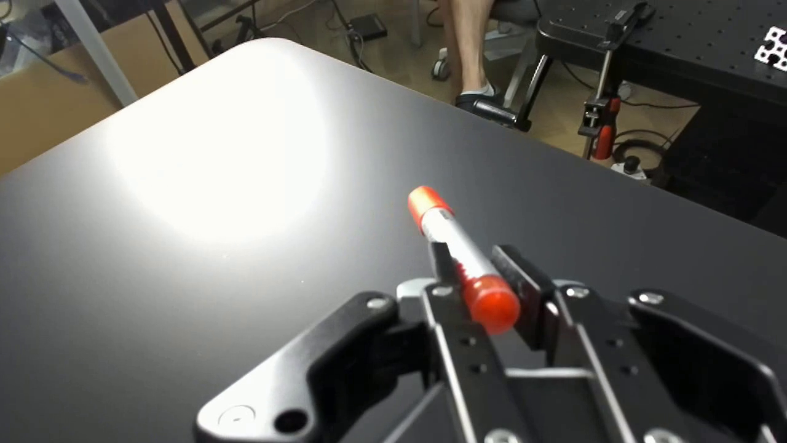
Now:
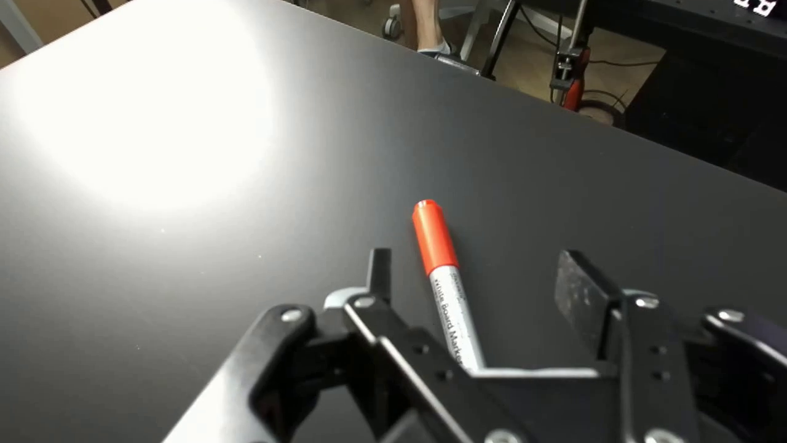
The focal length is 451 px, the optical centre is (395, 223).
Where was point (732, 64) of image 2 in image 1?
[755, 115]
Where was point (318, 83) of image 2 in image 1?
[362, 133]
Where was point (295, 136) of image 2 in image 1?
[340, 179]
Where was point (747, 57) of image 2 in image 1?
[769, 110]
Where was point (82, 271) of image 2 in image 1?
[162, 287]
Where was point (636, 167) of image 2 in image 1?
[645, 213]
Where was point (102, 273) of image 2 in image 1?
[178, 289]
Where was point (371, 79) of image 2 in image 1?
[408, 129]
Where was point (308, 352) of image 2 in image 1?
on the gripper
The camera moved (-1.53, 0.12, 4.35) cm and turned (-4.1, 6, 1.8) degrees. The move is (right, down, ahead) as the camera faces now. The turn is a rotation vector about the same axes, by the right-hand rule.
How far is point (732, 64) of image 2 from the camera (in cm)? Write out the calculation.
Same point in image 1: (755, 115)
Lens distortion: small
With the camera's turn undone = (755, 115) rotated by (4.1, -6, -1.8) degrees = (686, 79)
Shift in x = 686 − 732 = -46 px
Pixels from centre = 686 − 395 = 291 px
Depth = (focal length × move right − pixels from centre × move ahead) / shift = (451 × (-1.53) − 291 × 4.35) / (-46) = (-690.03 − 1265.85) / (-46) = -1955.88 / (-46) = 42.5 cm
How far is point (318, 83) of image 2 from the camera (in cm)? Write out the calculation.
Same point in image 1: (362, 133)
Lens distortion: small
With the camera's turn undone = (362, 133) rotated by (4.1, -6, -1.8) degrees = (310, 99)
Shift in y = 99 − 83 = 16 px
Pixels from centre = 99 − 223 = -124 px
Depth = (focal length × move down − pixels from centre × move ahead) / shift = (451 × 0.12 − (-124) × 4.35) / 16 = (54.12 − (-539.4)) / 16 = 593.52 / 16 = 37.1 cm
